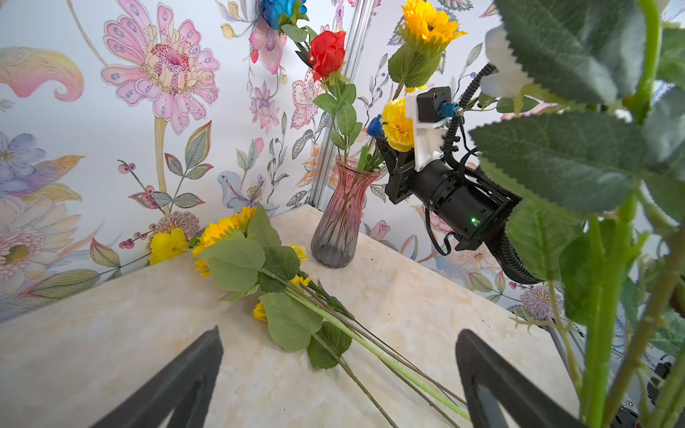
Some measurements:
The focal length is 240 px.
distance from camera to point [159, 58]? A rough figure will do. About 32 cm.
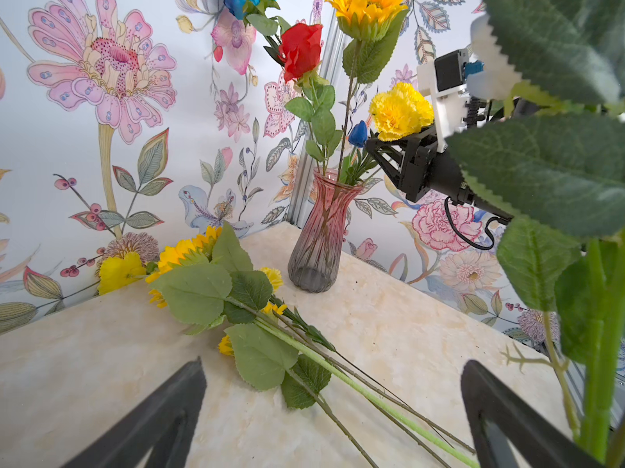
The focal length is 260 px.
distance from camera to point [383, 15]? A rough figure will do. About 26 cm.
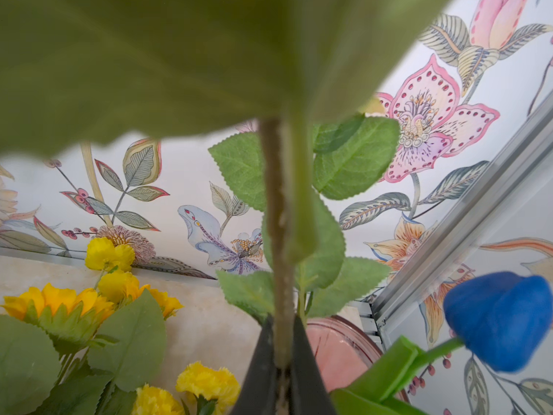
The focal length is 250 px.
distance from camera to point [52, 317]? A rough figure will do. About 23 cm.
